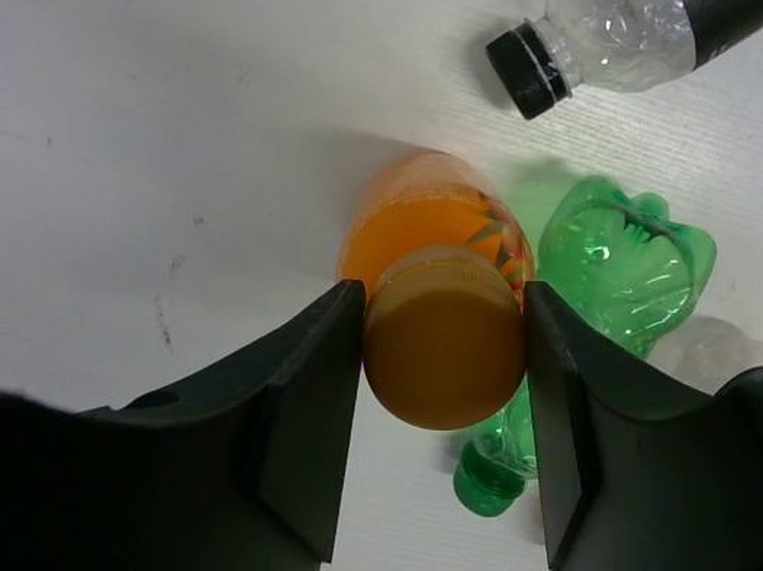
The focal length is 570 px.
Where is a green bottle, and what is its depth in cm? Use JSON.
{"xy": [630, 267], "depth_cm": 18.9}
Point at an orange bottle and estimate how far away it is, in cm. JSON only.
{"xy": [430, 200], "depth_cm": 16.0}
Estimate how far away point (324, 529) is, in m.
0.106
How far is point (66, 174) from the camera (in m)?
0.216
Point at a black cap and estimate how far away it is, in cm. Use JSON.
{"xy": [521, 57], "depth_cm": 19.1}
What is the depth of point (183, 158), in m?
0.219
